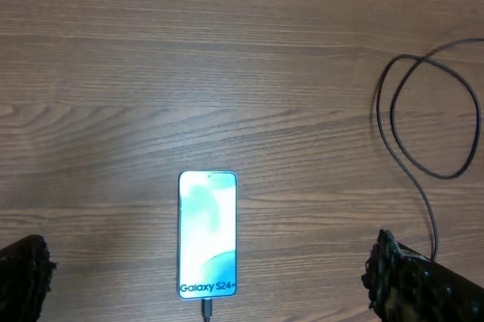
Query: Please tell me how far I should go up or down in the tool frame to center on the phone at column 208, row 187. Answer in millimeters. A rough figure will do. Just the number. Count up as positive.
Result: -181
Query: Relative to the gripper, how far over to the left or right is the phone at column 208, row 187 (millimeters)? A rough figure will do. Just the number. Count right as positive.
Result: -9
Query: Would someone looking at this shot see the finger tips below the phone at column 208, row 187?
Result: yes
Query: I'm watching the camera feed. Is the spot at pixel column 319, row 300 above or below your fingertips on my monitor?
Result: below
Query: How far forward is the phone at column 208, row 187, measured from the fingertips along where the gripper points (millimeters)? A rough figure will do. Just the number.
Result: 294
